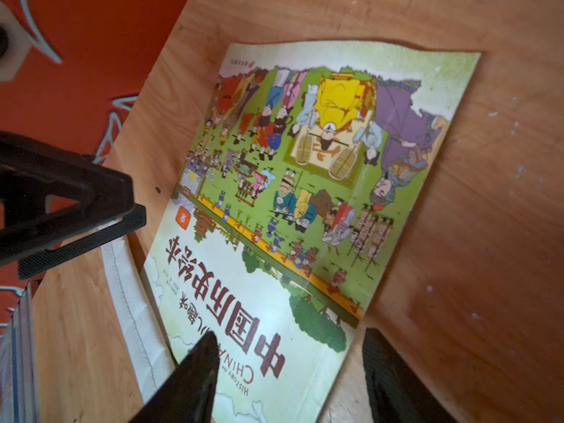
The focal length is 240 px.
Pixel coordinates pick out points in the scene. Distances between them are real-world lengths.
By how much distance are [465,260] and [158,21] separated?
0.41m

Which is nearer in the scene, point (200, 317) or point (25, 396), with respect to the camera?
point (200, 317)

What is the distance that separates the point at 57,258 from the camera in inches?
6.84

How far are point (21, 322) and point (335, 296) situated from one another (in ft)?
1.73

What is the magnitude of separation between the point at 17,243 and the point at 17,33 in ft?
1.04

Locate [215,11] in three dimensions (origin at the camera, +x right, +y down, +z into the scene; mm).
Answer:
(-69, -194, 248)

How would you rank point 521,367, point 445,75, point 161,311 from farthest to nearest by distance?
1. point 161,311
2. point 445,75
3. point 521,367

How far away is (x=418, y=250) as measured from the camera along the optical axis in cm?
11.3

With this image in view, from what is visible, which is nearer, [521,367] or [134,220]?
[521,367]

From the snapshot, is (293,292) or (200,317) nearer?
(293,292)

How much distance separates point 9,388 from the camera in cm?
37.4

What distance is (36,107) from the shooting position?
30.3 centimetres

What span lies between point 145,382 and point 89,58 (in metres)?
0.35

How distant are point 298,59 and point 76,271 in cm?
35.9

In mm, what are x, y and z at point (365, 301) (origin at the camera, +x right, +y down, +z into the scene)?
(40, 40, 116)

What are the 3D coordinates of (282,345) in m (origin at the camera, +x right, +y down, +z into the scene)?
(0.001, 0.071, 0.139)

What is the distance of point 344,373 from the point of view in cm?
12.4

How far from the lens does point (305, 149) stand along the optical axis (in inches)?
5.82

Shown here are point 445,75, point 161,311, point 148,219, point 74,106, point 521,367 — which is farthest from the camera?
point 74,106

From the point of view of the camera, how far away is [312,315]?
0.13 meters

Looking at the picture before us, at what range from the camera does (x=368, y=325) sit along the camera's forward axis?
0.12 meters

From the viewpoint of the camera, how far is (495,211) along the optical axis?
9.8 cm

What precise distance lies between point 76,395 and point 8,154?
29.0cm
